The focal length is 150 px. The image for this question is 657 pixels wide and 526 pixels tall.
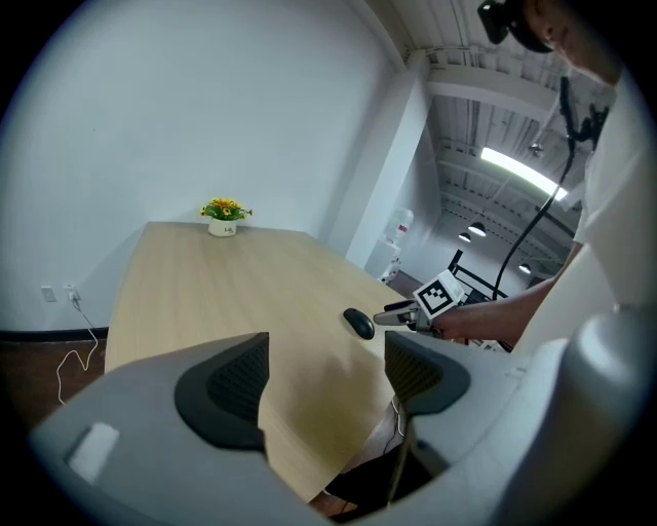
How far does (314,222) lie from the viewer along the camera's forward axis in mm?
1212

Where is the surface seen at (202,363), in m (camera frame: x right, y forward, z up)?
(-0.047, 0.042, -0.038)

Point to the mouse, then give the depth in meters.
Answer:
[357,323], 0.419 meters

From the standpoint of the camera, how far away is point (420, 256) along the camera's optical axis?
4964mm

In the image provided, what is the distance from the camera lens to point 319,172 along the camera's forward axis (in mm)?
993

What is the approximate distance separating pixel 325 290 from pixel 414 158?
2.72 metres

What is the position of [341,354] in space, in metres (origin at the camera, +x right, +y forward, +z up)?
(0.027, 0.325, -0.215)

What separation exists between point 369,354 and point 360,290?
0.33 metres

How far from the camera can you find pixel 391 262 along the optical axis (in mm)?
1908

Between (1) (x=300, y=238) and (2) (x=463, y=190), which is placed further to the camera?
(2) (x=463, y=190)

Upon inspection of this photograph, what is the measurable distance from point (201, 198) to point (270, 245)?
1.342ft

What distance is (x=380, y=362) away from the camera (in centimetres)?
33.9

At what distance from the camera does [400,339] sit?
73mm

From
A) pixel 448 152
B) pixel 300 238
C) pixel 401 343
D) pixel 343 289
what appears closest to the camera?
pixel 401 343

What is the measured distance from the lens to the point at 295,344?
0.31 meters

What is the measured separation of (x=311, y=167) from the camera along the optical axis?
92.9cm

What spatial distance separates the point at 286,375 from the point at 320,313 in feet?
0.69

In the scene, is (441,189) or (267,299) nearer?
(267,299)
